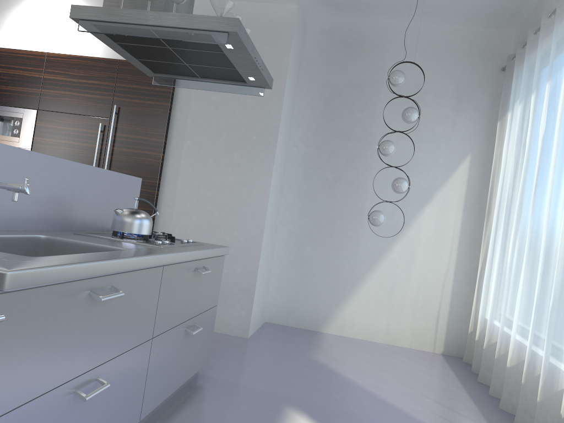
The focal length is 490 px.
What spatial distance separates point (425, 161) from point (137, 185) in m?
3.14

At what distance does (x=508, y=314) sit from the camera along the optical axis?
3.83 metres

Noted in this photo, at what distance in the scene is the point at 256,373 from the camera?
11.8 ft

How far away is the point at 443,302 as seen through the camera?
204 inches

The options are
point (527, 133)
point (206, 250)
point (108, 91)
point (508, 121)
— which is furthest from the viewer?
point (108, 91)

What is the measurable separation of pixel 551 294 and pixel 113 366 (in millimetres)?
2508

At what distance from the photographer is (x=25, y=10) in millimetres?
5124

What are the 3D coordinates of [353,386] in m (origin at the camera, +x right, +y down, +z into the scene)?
(0.53, 1.30, 3.63)

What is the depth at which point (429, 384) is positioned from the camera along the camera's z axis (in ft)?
13.1

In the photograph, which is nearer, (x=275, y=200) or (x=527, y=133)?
(x=527, y=133)

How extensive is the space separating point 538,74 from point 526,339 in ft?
6.81

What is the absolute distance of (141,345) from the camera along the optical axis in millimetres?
2230

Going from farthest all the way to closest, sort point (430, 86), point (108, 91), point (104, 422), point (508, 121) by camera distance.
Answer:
point (430, 86)
point (108, 91)
point (508, 121)
point (104, 422)

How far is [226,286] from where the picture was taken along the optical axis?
4662mm

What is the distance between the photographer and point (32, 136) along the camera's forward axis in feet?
16.3

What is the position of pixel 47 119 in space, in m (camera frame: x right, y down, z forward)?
(-2.38, -0.94, 4.96)

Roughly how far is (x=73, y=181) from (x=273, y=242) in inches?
109

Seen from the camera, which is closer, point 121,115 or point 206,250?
point 206,250

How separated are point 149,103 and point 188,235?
53.2 inches

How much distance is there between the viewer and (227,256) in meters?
4.67

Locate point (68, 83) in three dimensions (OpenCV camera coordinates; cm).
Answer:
(-216, -130, 494)

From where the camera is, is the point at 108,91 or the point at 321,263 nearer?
the point at 108,91

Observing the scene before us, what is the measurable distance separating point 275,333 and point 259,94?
261 cm
